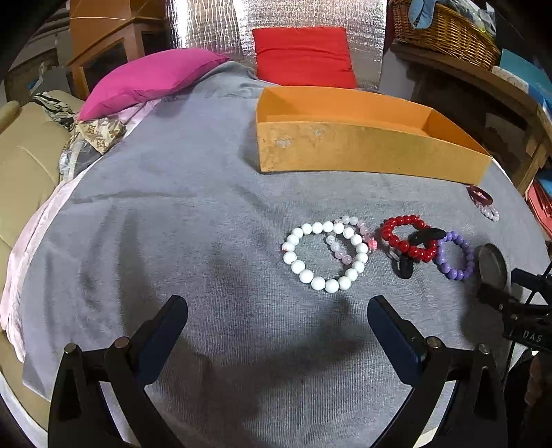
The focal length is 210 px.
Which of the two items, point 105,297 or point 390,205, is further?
point 390,205

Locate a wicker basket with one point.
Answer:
(445, 31)

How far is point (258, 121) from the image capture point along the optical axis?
0.20 m

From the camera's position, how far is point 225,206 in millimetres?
205

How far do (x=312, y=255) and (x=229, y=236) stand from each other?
7.3 centimetres

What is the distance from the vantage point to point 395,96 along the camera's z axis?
816mm

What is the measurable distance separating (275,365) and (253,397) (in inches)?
1.06

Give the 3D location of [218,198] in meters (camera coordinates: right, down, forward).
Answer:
(-0.060, -0.040, 0.213)

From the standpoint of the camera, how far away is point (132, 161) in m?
0.29

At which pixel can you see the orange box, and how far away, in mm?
[345,148], 206 mm

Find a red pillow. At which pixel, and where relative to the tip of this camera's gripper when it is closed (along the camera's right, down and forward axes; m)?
[304, 58], offset (0.110, -0.728, 0.469)

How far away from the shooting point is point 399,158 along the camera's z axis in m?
0.21

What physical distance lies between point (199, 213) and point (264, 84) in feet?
1.78

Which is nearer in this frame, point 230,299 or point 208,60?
point 230,299

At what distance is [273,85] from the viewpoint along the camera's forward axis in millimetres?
537

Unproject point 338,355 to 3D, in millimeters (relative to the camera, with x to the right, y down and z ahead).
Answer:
(42, 79, 120)

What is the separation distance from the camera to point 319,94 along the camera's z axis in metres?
0.32

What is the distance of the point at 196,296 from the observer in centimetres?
14.7

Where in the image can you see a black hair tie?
(405, 269)

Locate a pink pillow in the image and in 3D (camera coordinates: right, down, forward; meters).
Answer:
(148, 79), at (-0.283, -0.350, 0.309)

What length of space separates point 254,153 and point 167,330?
0.804 feet

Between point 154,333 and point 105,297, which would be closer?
point 154,333
